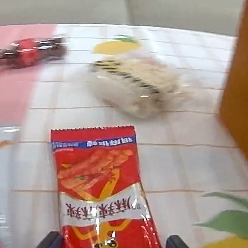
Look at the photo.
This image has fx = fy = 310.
In this photo, does the spot at pixel (x=186, y=110) lie less than 0.2 meters from the point the shot was taken from? (Y/N)
Answer:
N
In this photo, does the red packet at pixel (x=107, y=225) lie less than 0.06 meters from the point the shot was taken from? (Y/N)
Answer:
N
In this photo, does the spot at pixel (x=137, y=69) lie less than 0.5 meters from the point the shot was taken from? (Y/N)
Answer:
Y
In this photo, does the spot at pixel (x=99, y=197) lie less than 0.07 meters from the point the shot was taken from? (Y/N)
Answer:
N
In this photo, does the spot at pixel (x=187, y=164) lie less than 0.51 meters from the point the shot was taken from? (Y/N)
Answer:
Y
In this photo, does the spot at pixel (x=15, y=162) lie less than 0.3 meters from the point the shot was taken from? (Y/N)
Answer:
Y
For this image, determine the depth of the spot at pixel (x=125, y=78). Report lengths in m. No need to be exact.
Answer:
0.27 meters
